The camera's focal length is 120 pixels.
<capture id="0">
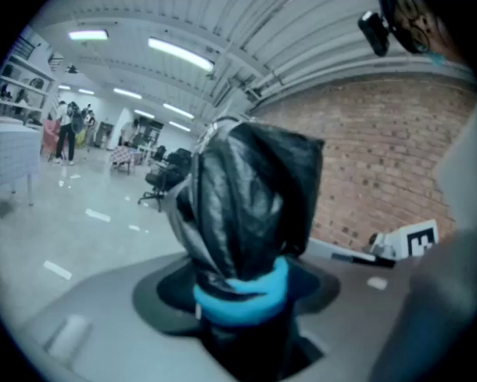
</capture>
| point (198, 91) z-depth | 2.61 m |
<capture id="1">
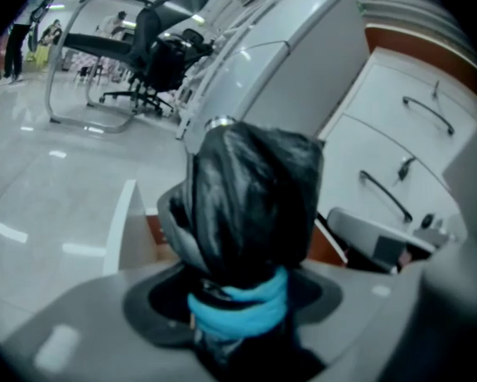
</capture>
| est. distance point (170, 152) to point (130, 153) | 0.23 m |
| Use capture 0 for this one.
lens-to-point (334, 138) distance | 0.81 m |
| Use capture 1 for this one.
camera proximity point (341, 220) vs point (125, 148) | point (341, 220) |
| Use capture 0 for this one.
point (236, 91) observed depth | 1.87 m |
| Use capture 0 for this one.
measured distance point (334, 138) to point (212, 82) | 2.96 m |
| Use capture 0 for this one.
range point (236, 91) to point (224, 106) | 0.85 m |
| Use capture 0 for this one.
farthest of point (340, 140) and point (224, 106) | point (224, 106) |
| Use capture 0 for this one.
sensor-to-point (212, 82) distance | 2.21 m |
